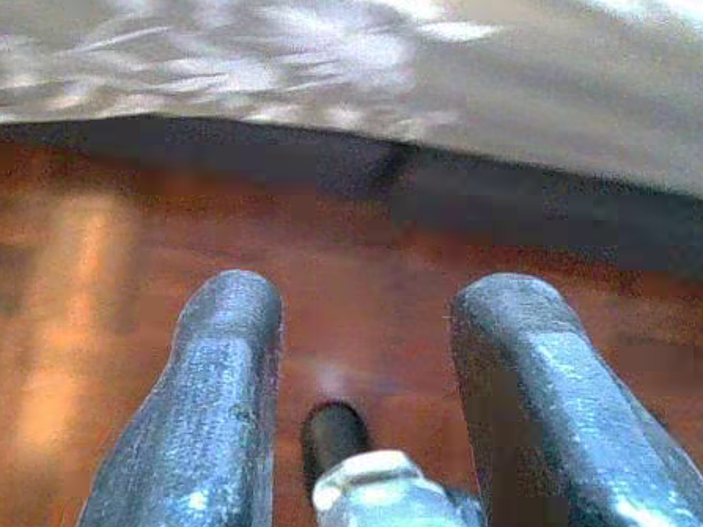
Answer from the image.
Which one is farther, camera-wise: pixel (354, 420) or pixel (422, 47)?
Pixel (354, 420).
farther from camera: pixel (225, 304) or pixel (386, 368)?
Pixel (386, 368).
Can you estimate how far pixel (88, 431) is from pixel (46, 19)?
48.3 cm.
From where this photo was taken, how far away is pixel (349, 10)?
29.6 cm.
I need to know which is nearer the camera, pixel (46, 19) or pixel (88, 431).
Pixel (46, 19).
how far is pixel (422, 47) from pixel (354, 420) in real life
45.9 cm.
